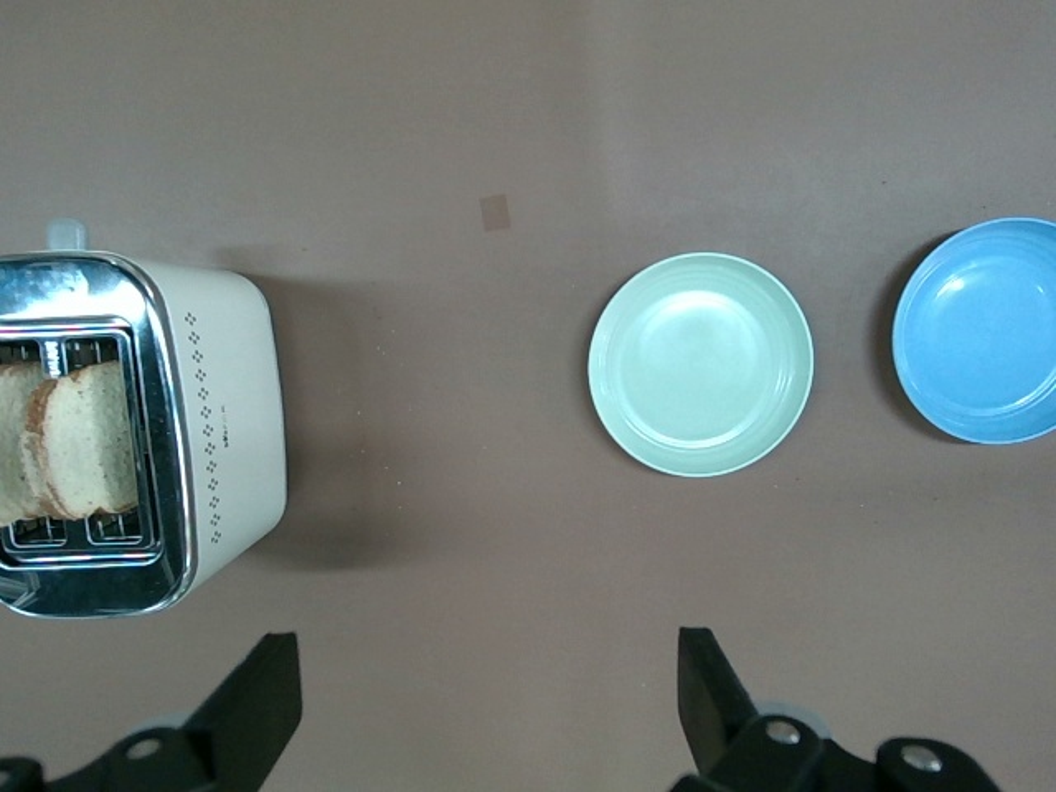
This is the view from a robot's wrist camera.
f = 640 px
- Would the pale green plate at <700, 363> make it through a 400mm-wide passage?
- Yes.
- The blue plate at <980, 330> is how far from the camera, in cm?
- About 57cm.
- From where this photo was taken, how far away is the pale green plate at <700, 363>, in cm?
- About 58cm.
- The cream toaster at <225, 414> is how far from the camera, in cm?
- About 48cm.
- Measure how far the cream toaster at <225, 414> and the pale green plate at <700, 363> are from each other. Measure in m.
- About 0.40m.
